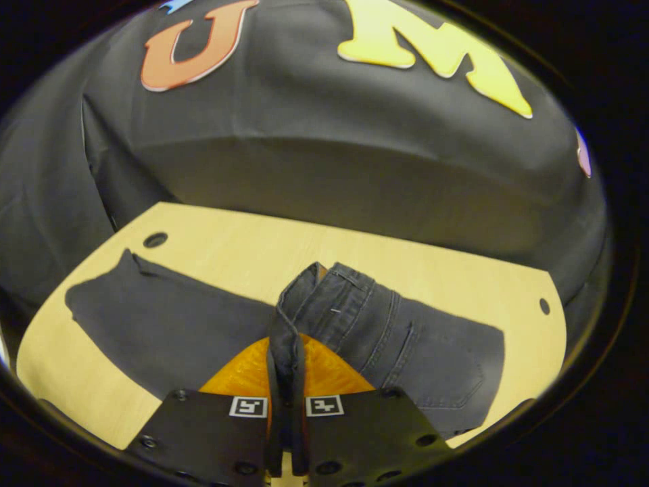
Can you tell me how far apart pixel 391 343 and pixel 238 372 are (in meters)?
0.153

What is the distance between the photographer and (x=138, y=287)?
21.8 centimetres

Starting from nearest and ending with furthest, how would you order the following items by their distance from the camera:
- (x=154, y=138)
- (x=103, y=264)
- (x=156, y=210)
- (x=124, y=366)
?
(x=124, y=366) < (x=103, y=264) < (x=154, y=138) < (x=156, y=210)

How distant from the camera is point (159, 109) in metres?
0.246

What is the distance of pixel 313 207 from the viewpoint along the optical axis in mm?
399

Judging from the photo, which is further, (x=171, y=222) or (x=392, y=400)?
(x=171, y=222)

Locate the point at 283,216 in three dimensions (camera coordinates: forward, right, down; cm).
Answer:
(42.8, -8.1, -6.2)

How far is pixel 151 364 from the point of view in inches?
5.14

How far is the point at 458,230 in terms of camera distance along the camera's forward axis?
36.6 centimetres

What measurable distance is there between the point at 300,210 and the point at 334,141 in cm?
16.6

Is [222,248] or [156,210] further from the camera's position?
[156,210]

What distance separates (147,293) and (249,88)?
39.5 centimetres

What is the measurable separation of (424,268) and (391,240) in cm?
9.1

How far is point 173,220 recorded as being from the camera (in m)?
0.395

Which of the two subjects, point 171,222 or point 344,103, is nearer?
point 344,103

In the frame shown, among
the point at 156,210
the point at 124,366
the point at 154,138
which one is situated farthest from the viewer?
the point at 156,210

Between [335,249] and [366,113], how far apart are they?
0.832ft

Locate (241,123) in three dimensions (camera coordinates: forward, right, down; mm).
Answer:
(293, -128, -233)

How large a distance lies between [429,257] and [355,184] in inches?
7.88

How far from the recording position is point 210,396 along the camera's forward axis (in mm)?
53

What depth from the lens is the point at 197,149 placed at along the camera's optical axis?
32.3cm

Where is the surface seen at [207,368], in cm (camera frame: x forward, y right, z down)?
(15.1, -10.4, 13.6)

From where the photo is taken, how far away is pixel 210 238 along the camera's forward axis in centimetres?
36.0
